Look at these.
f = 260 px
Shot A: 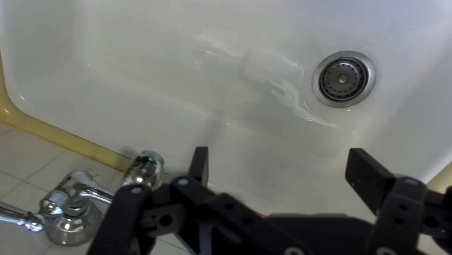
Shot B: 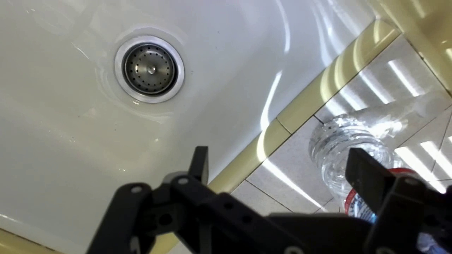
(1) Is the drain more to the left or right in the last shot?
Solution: left
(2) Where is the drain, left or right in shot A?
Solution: right
